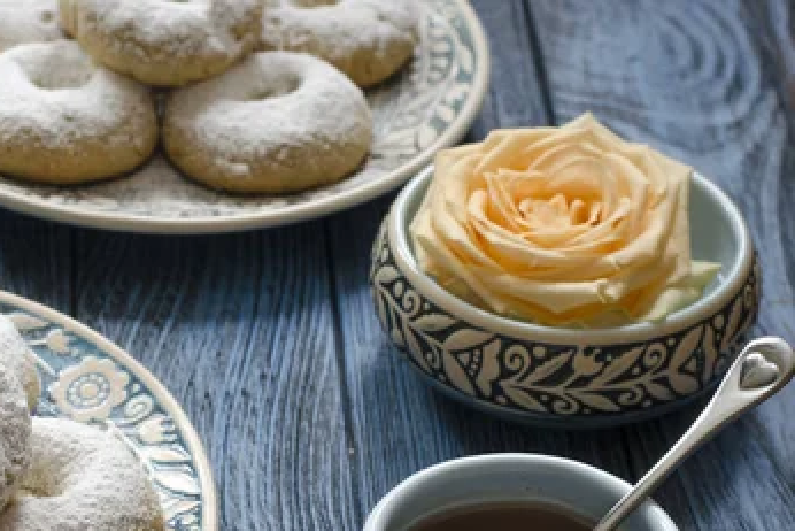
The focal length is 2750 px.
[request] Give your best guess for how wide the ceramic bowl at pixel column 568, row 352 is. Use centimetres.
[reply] 11.2 centimeters
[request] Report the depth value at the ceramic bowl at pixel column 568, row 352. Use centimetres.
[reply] 84.0 centimeters
